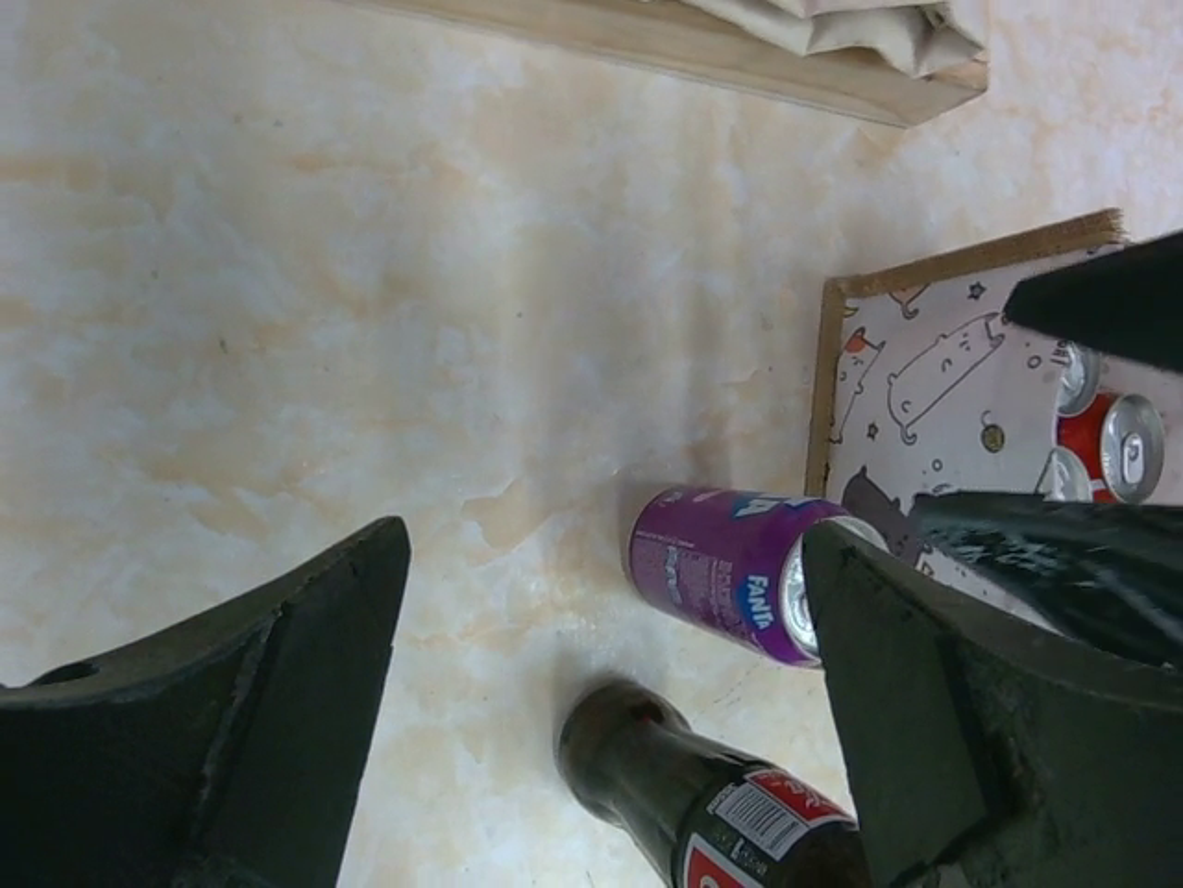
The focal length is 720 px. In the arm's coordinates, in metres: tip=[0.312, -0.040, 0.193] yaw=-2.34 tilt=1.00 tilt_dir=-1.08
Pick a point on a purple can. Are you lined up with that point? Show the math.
Purple can: at (731, 570)
Where the gripper would land if lowered straight down: (433, 514)
Error right in the picture ≈ 0.095 m
Error up in the picture ≈ -0.021 m
Picture right, in the arm's axes = (cos(yaw), sin(yaw)) = (cos(-2.34), sin(-2.34)) = (-0.696, -0.718)
Picture up, in the arm's axes = (-sin(yaw), cos(yaw)) = (0.718, -0.696)
Move = error right * picture right + error up * picture up = 0.095 * (-0.696, -0.718) + (-0.021) * (0.718, -0.696) = (-0.081, -0.054) m
Goal = tip + move = (0.312, -0.040) + (-0.081, -0.054) = (0.231, -0.094) m
Length of the move = sqrt((-0.081)^2 + (-0.054)^2) = 0.097 m
Lined up (within 0.02 m)? 0.097 >= 0.02, so no
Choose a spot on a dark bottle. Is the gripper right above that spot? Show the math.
Dark bottle: at (712, 805)
Where the gripper would land if lowered straight down: (433, 514)
Error right in the picture ≈ 0.073 m
Error up in the picture ≈ -0.096 m
Picture right, in the arm's axes = (cos(yaw), sin(yaw)) = (cos(-2.34), sin(-2.34)) = (-0.696, -0.718)
Picture up, in the arm's axes = (-sin(yaw), cos(yaw)) = (0.718, -0.696)
Move = error right * picture right + error up * picture up = 0.073 * (-0.696, -0.718) + (-0.096) * (0.718, -0.696) = (-0.120, 0.014) m
Goal = tip + move = (0.312, -0.040) + (-0.120, 0.014) = (0.192, -0.026) m
Length of the move = sqrt((-0.120)^2 + 0.014^2) = 0.121 m
Lined up (within 0.02 m)? 0.121 >= 0.02, so no
